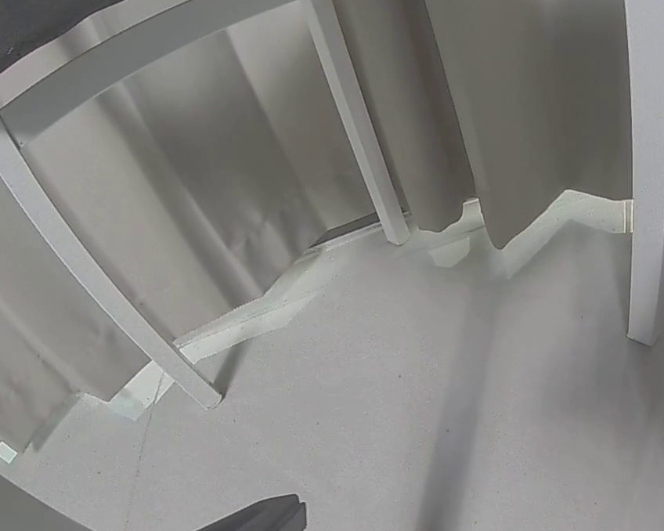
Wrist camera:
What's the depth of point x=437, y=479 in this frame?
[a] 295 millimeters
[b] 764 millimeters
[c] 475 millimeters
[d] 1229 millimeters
a

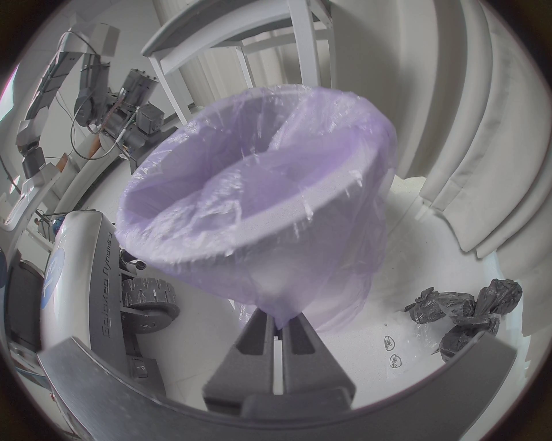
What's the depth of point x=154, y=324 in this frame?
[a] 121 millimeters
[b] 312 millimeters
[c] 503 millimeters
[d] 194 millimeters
d

